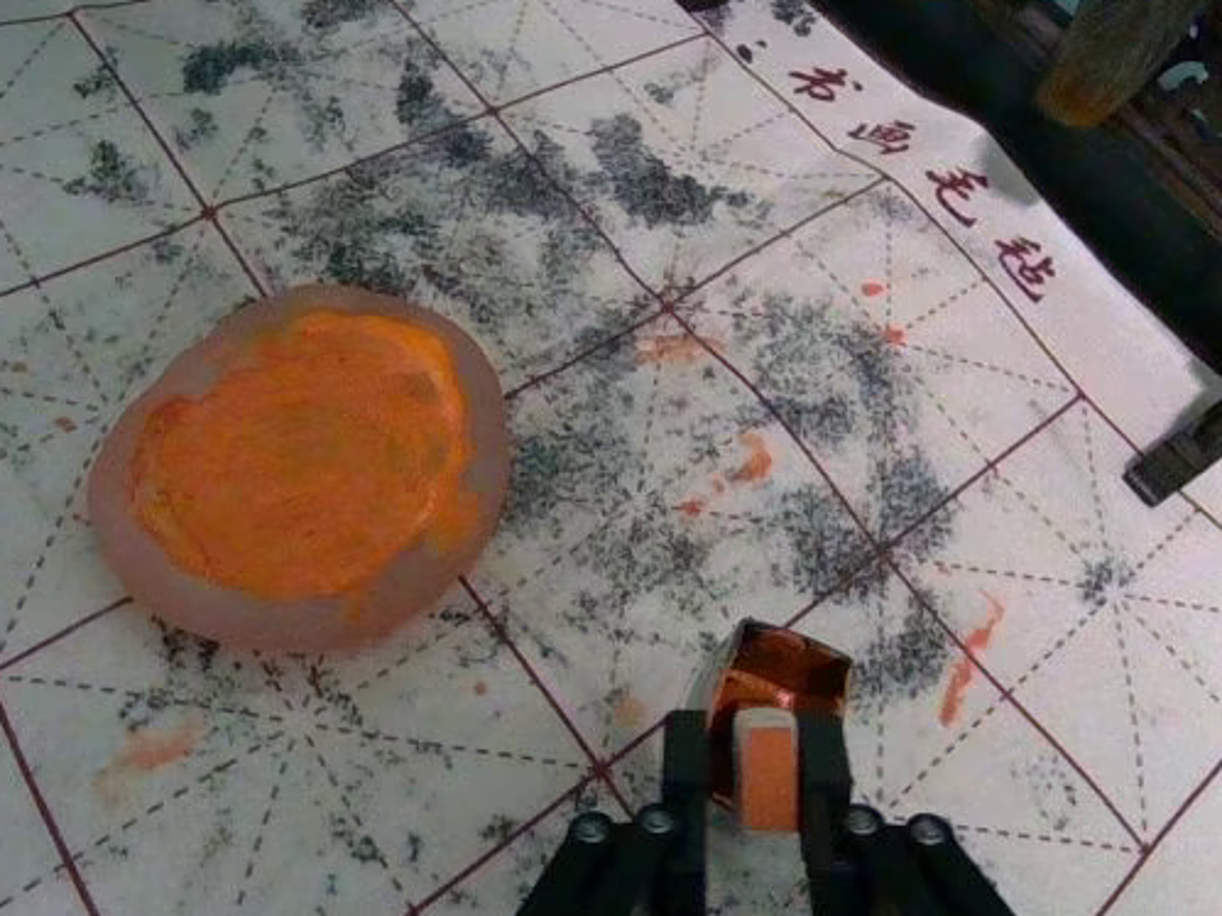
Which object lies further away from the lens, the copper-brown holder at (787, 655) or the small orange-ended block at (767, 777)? copper-brown holder
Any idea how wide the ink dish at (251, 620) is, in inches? 4.0
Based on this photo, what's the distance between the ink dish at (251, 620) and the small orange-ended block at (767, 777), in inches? 5.2
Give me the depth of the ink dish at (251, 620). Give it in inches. 8.6
